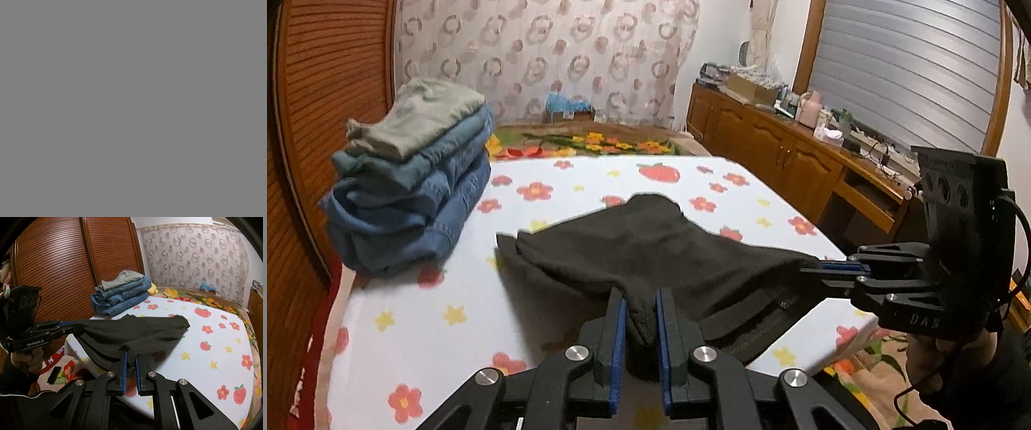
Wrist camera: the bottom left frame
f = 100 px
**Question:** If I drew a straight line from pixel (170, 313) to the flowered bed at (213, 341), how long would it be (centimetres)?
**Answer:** 20.1

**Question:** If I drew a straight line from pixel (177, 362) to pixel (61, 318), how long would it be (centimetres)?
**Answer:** 79.1

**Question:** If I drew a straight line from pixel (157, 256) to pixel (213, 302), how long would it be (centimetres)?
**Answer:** 149.6

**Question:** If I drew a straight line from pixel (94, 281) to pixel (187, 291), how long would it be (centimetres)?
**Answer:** 113.6

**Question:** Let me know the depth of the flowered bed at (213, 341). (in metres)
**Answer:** 0.229

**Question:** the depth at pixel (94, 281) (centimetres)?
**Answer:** 80.7

